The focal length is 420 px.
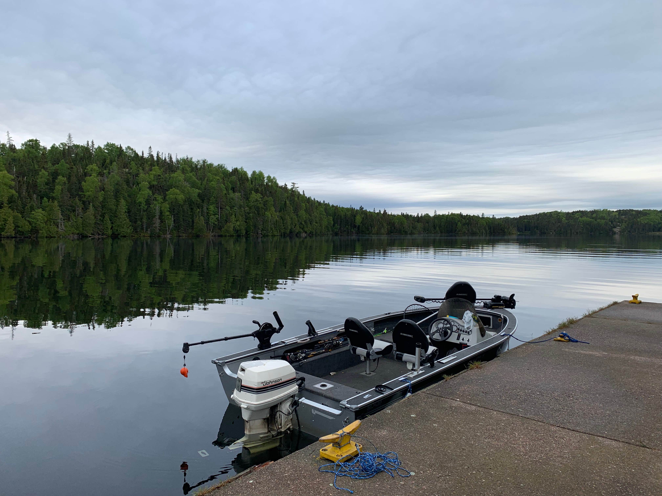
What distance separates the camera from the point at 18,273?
2453 cm

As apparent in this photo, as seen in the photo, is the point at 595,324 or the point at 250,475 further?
the point at 595,324

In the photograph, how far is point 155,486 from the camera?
5.08 meters

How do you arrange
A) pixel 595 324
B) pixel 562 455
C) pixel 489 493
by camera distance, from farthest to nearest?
pixel 595 324
pixel 562 455
pixel 489 493

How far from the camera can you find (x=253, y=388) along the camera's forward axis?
518cm

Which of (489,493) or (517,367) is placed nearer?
(489,493)

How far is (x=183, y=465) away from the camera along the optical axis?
5.57 m

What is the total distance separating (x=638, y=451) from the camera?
429 cm

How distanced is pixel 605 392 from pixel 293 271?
24114 mm

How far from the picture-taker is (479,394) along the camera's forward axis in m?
5.98

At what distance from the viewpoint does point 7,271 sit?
25.3 meters

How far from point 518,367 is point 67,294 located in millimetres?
18275

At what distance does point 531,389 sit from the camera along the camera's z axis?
20.4 ft

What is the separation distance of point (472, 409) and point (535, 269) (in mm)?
31063

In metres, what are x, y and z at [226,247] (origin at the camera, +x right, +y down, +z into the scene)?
(-15.70, -0.14, 62.16)

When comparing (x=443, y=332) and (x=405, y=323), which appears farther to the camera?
(x=443, y=332)

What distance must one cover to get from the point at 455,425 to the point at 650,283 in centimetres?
2688

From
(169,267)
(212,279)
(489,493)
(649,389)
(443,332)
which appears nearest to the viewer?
(489,493)

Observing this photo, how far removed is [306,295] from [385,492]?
15.8 meters

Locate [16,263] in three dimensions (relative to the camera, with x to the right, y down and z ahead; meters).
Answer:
(-23.27, 1.15, 30.72)

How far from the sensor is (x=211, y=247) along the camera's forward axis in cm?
5947

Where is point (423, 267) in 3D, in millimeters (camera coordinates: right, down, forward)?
(7492, 1615, 33656)

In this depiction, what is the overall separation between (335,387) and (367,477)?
2.14 metres
